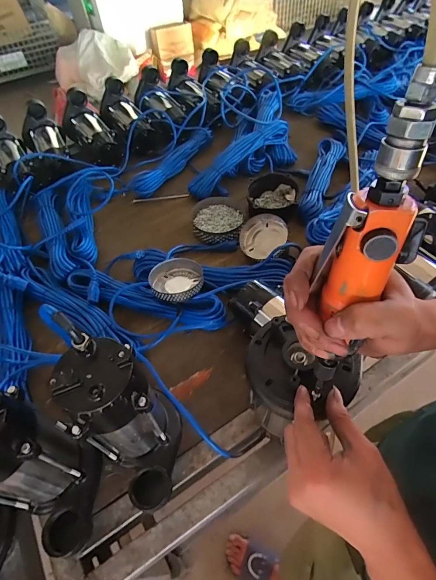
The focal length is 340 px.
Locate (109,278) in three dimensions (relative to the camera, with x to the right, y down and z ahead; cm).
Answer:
(-23.4, -2.6, 73.2)

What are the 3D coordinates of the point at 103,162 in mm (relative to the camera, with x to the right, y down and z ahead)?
(-352, -393, 1044)

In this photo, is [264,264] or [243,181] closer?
[264,264]

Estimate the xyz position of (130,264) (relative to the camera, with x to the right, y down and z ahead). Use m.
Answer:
(-0.194, -0.058, 0.756)

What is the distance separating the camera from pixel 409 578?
0.823 ft

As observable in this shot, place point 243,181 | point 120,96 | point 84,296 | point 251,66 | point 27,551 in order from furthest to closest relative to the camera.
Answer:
point 251,66, point 120,96, point 243,181, point 84,296, point 27,551

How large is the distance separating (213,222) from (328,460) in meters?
0.678

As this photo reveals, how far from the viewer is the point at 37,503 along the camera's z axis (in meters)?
0.459

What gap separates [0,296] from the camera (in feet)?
2.343

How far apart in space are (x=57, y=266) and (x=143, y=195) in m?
0.313

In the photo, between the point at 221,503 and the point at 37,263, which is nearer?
the point at 221,503

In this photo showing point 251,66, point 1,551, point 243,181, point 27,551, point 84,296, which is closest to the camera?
point 1,551

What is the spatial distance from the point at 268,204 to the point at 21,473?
2.477 feet

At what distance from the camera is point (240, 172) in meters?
1.001

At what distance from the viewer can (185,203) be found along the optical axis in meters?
0.947

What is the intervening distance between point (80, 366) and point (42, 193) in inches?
28.63

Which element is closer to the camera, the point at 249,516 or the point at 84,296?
the point at 84,296

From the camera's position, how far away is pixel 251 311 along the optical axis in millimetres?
605

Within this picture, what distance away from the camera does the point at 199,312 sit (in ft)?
2.191

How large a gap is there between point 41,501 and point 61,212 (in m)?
0.693

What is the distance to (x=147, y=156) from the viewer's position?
3.565 feet

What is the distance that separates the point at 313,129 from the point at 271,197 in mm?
427

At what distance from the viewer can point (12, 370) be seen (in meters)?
0.614
